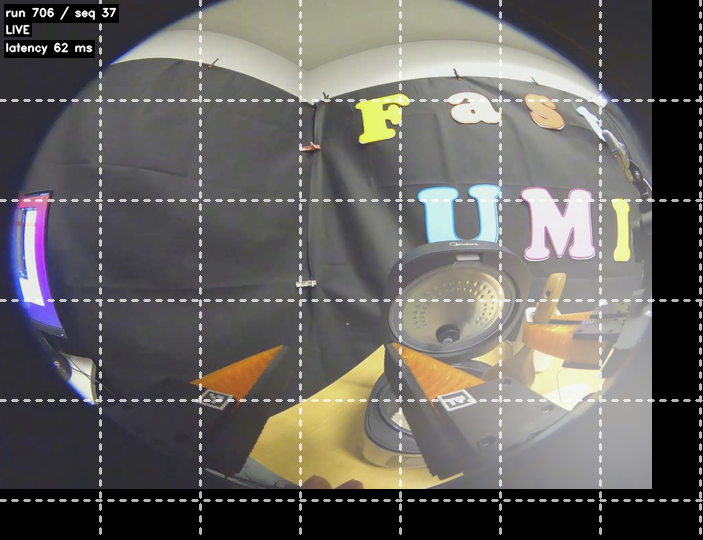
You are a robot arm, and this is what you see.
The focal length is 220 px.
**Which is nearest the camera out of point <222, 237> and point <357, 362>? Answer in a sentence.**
Point <222, 237> sits closer.

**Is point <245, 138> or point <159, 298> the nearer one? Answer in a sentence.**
The nearer one is point <159, 298>.

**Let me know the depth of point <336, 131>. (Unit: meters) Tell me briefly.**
Roughly 1.003m.

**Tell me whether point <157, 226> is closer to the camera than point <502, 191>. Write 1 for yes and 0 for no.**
1

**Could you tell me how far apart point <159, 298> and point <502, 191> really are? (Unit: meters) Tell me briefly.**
About 1.247m, straight-line.

